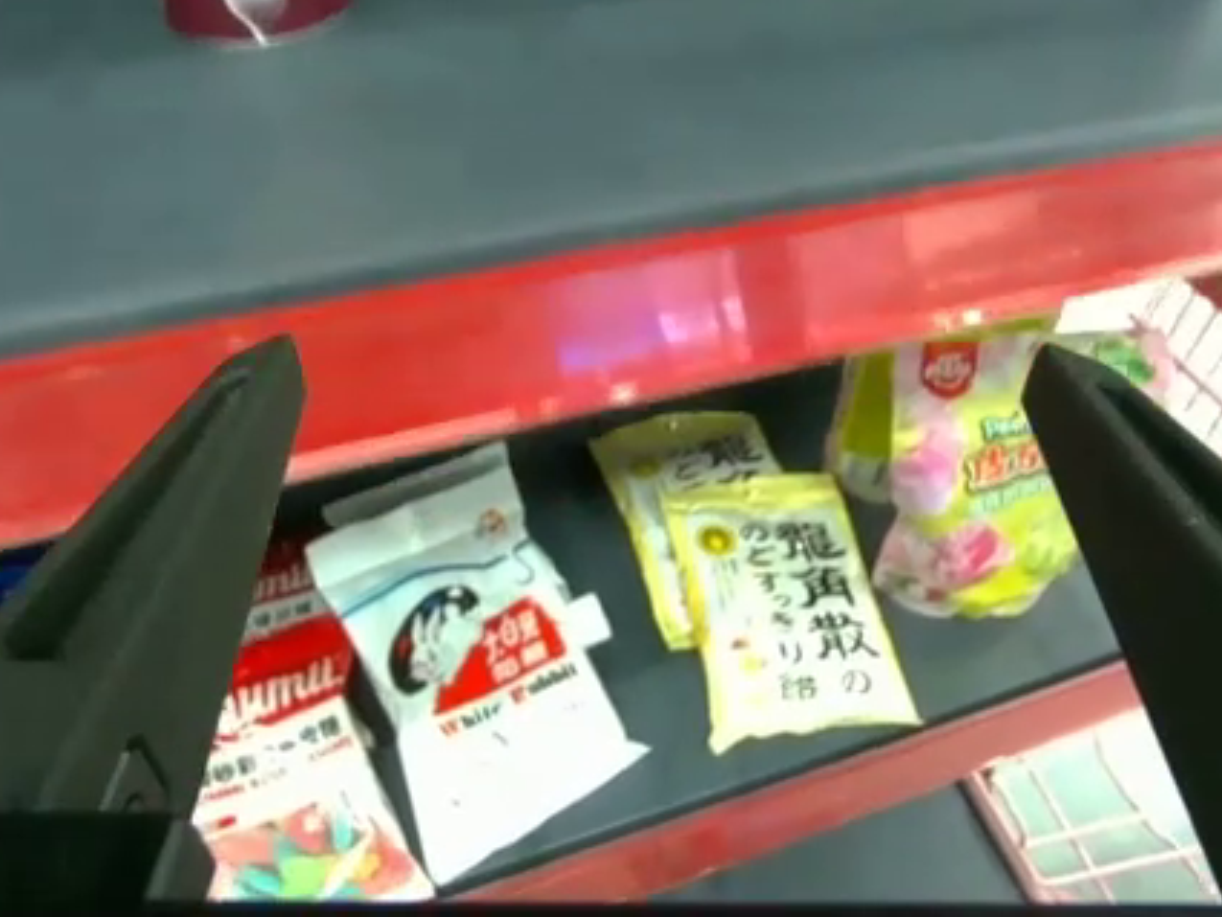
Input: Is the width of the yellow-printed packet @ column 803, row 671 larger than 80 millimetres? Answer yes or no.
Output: yes
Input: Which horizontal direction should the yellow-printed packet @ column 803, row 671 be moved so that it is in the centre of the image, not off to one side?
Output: left
